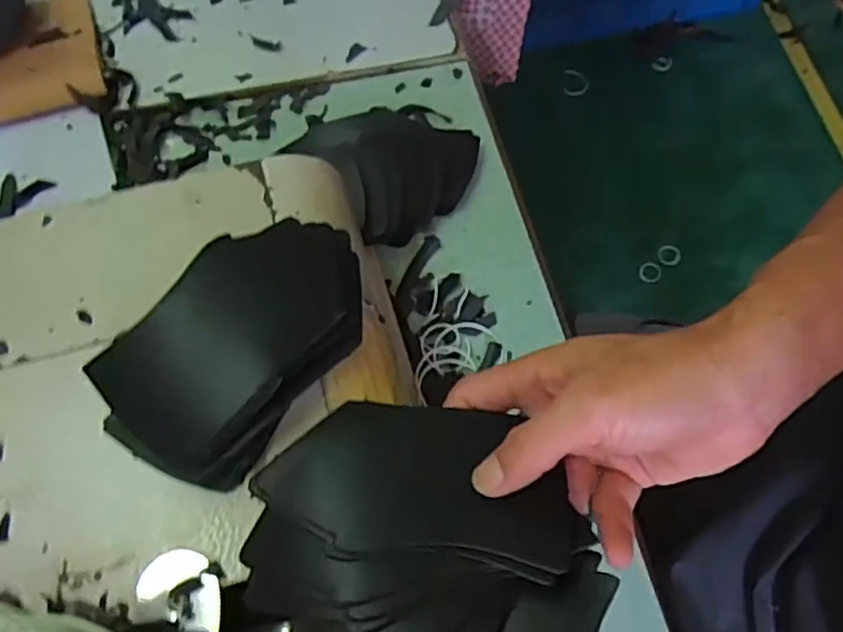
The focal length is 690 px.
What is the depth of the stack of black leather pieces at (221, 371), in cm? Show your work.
Opposite edges: (127, 448), (347, 234)
Actual span ≈ 14.9 cm
Span in pixels = sqrt((347 - 127)^2 + (448 - 234)^2) = 307 px
Depth = focal length * actual span / span in pixels = 690 * 14.9 / 307 = 33.5 cm
